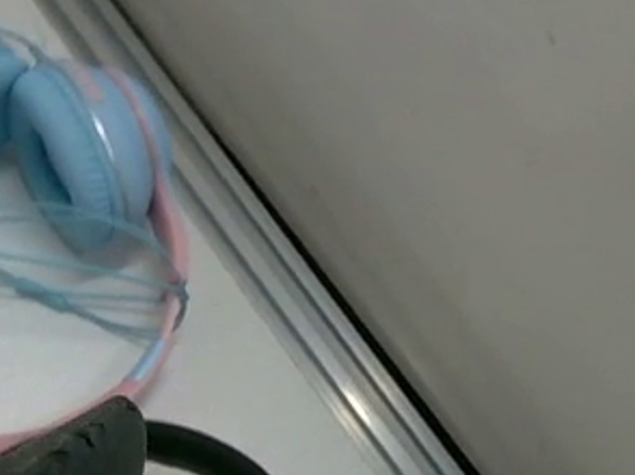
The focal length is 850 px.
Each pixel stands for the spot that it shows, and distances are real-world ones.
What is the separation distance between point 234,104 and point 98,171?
0.543 feet

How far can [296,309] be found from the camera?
0.460 meters

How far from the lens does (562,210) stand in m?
0.367

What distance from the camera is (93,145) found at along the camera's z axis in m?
0.370

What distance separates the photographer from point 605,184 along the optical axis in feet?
1.129

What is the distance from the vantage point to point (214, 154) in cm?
50.2

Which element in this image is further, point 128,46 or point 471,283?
point 128,46

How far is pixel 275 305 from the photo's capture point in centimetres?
45.6

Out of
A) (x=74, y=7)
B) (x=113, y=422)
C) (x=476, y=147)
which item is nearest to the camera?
(x=113, y=422)

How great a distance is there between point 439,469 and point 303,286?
4.91 inches

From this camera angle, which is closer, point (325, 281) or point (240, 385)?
point (240, 385)

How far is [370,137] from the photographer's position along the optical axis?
1.450ft

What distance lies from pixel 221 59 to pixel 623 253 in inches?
10.62

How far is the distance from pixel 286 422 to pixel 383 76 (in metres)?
0.174

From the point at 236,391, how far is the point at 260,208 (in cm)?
12.4

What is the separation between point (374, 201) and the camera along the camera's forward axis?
1.514 ft

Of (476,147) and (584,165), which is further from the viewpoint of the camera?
(476,147)

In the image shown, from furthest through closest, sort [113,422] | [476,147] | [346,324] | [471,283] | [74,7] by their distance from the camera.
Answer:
1. [74,7]
2. [346,324]
3. [471,283]
4. [476,147]
5. [113,422]

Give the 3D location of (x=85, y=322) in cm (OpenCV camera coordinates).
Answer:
(-10.6, 4.0, 40.4)

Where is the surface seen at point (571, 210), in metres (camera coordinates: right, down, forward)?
(0.111, -0.012, 0.363)

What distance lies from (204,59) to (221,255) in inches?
5.22

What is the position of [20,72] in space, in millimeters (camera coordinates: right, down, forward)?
(-126, -70, 382)

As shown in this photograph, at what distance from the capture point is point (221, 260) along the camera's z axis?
1.524 ft
